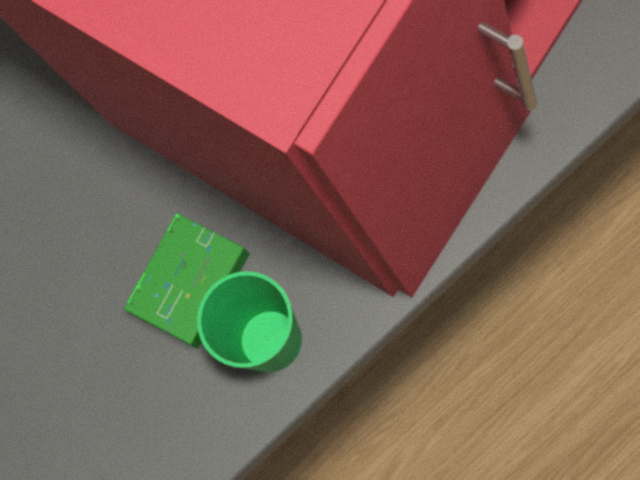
| measured depth of the box at pixel [183, 277] | 1.63 meters |
| camera depth of the cup at pixel [249, 323] | 1.64 meters |
| the spot at [201, 71] camera distance | 1.19 meters |
| the spot at [507, 464] rearward offset from the spot at [530, 12] | 0.59 meters |
| real distance the cup at pixel [249, 323] to the box at pixel [183, 277] | 0.07 meters |
| the spot at [180, 7] camera distance | 1.20 meters |
| the spot at [201, 71]–the spot at [507, 464] distance | 1.15 meters |
